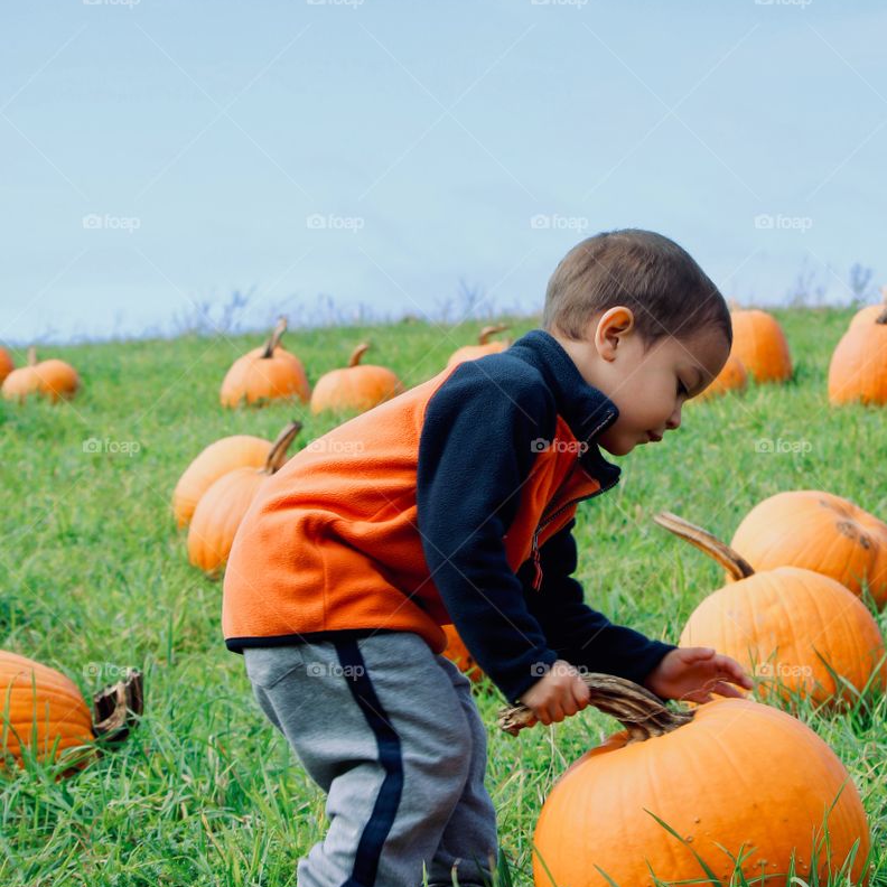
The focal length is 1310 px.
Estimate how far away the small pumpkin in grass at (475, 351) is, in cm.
762.7
